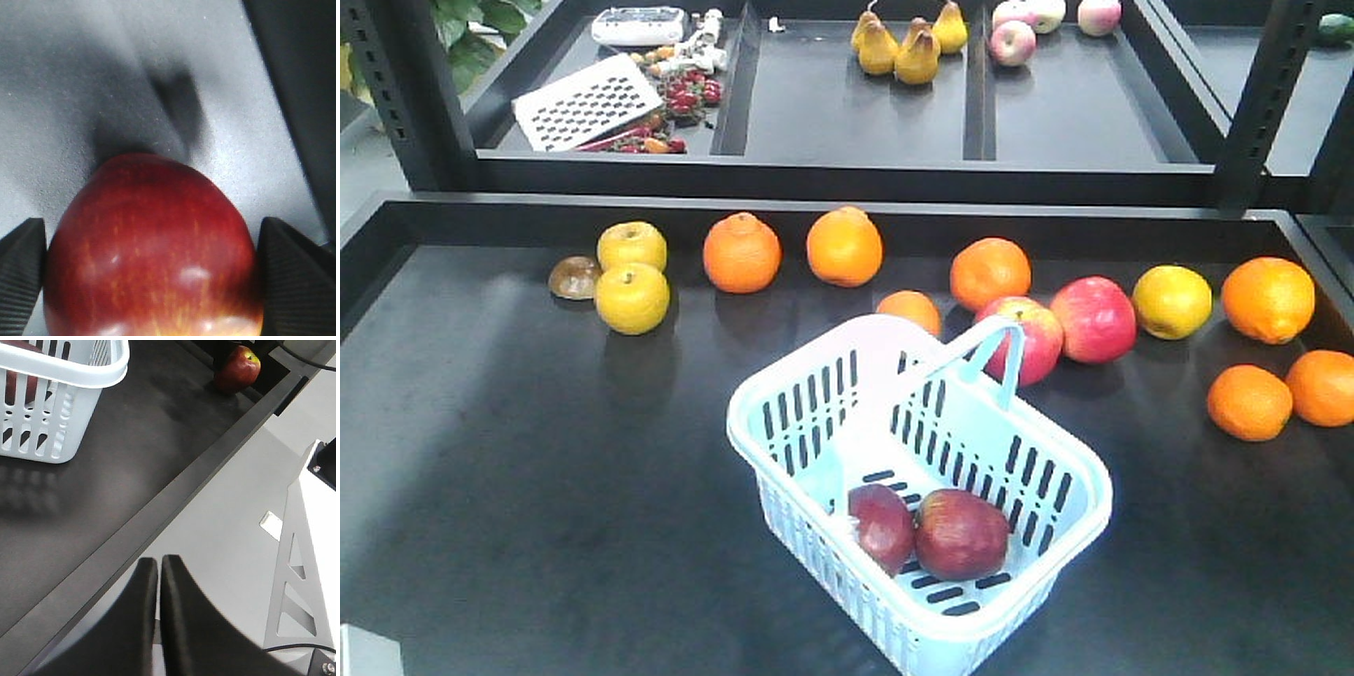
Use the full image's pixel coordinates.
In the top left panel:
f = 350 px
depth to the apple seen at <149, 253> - 87 millimeters
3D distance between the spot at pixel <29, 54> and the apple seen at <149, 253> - 92 millimeters
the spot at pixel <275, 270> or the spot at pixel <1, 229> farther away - the spot at pixel <1, 229>
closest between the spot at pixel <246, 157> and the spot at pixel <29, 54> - the spot at pixel <29, 54>
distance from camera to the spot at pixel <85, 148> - 150 millimeters
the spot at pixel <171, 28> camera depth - 135 millimeters
